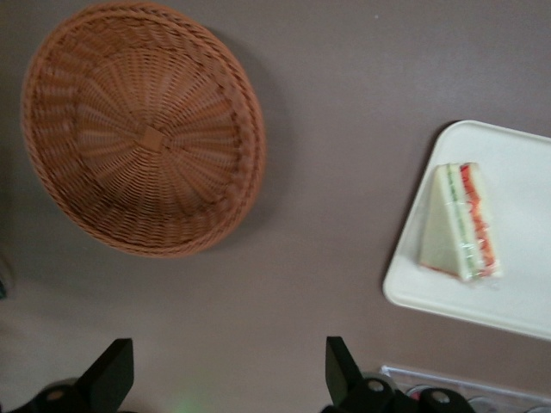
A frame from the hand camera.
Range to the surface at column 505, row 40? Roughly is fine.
15 inches
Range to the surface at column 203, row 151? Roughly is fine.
17 inches
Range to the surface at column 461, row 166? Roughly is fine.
16 inches
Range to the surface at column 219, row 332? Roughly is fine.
21 inches
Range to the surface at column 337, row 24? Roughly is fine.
15 inches
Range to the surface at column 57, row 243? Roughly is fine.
20 inches
